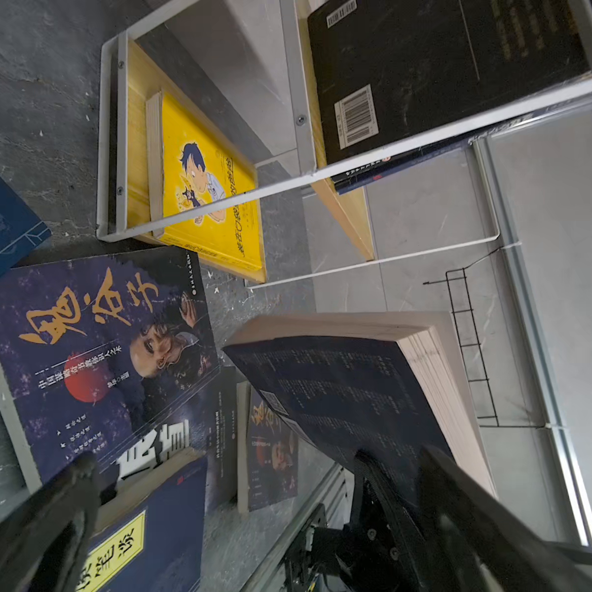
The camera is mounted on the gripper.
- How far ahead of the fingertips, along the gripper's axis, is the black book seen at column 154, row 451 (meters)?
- About 0.144 m.
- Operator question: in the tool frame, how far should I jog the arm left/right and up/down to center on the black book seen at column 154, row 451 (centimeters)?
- 9.5 cm left / 17.8 cm down.
